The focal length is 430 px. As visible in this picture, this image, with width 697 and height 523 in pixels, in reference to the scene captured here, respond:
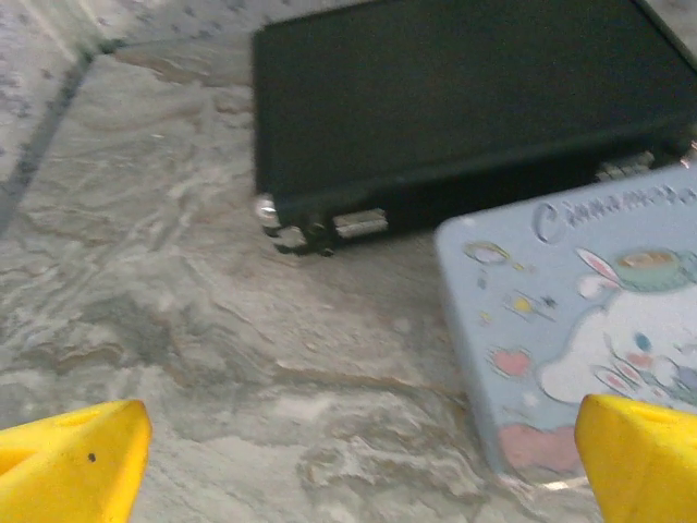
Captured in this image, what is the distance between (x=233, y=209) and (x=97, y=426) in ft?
0.952

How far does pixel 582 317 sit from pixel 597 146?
0.121 metres

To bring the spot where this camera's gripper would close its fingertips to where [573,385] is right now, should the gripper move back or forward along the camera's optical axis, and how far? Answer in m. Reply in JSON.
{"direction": "forward", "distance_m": 0.085}

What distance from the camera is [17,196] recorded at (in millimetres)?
435

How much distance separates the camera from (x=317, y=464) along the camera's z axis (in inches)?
9.81

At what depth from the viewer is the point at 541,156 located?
0.838 feet

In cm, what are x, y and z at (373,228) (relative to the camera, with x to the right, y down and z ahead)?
(1.3, -2.3, 28.6)

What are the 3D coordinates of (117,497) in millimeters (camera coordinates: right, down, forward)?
(-46, 46, 83)

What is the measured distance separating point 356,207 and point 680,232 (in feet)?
0.554

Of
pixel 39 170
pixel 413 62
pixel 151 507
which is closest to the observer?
pixel 151 507

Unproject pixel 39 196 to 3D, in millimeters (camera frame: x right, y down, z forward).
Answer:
(-296, -62, 398)

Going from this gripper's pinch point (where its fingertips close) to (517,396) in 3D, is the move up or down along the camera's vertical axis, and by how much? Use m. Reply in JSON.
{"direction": "down", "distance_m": 0.022}

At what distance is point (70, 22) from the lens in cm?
49.7

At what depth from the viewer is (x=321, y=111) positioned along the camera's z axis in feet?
0.979

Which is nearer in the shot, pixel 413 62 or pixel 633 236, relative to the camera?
pixel 633 236

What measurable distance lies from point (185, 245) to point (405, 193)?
0.187m

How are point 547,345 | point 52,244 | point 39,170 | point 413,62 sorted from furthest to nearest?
point 39,170 > point 52,244 > point 413,62 > point 547,345

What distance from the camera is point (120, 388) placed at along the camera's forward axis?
0.958 ft

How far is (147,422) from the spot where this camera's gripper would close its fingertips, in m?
0.048

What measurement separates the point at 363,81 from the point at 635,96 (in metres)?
0.176

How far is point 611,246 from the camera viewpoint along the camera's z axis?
204mm

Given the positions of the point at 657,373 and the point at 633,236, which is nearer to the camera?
the point at 657,373

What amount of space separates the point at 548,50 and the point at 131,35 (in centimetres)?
48.7

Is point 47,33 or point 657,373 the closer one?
point 657,373

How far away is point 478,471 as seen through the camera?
0.235 m

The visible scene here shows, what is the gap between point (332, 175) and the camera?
0.268 metres

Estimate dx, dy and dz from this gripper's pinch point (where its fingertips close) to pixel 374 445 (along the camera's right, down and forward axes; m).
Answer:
(0.011, 0.072, 0.157)
